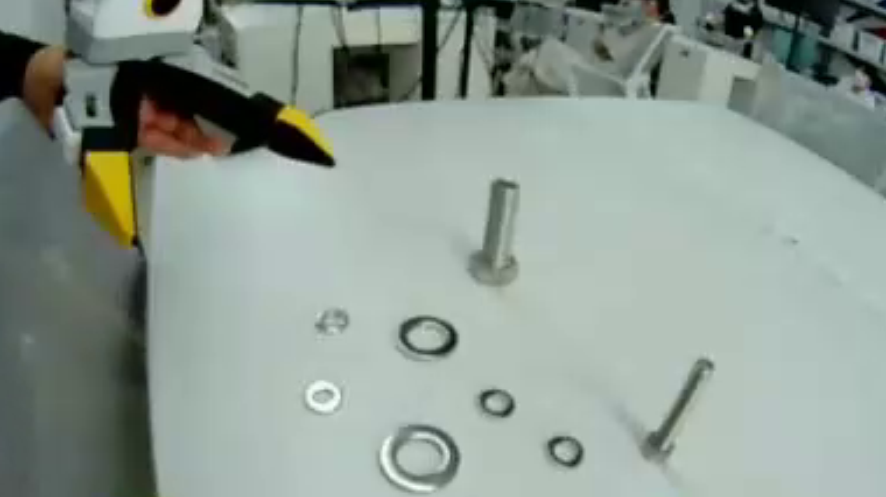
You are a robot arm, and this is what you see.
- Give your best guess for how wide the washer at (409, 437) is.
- 3.5 cm wide.
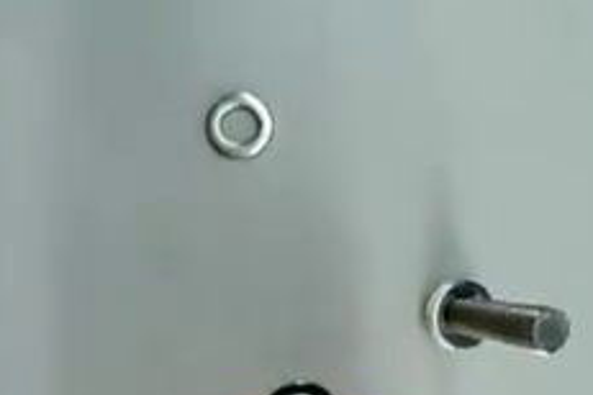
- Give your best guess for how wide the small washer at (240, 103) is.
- 2.0 cm wide.
